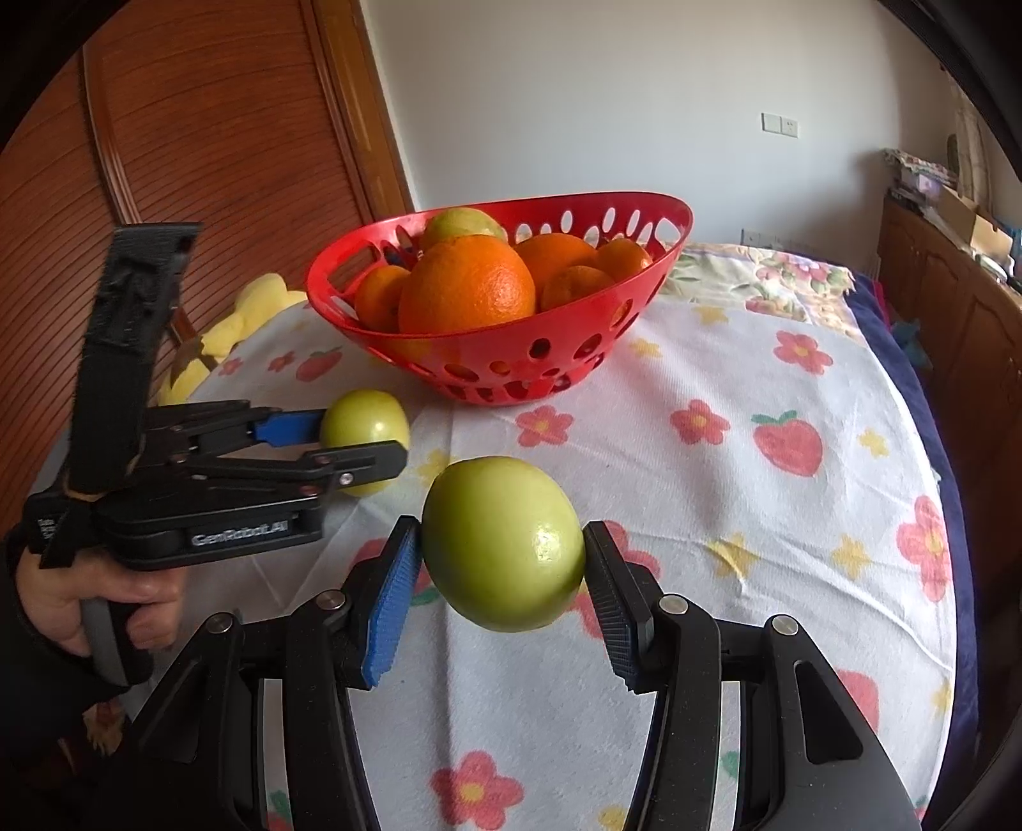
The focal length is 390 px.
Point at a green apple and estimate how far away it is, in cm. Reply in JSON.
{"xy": [502, 535], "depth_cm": 9.7}
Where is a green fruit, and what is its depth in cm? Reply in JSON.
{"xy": [455, 220], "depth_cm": 26.6}
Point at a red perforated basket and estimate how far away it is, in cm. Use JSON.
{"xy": [530, 358], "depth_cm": 17.7}
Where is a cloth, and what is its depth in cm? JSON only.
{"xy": [757, 509], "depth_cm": 16.3}
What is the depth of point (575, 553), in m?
0.103
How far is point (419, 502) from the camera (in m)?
0.207
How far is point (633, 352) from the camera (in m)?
0.263
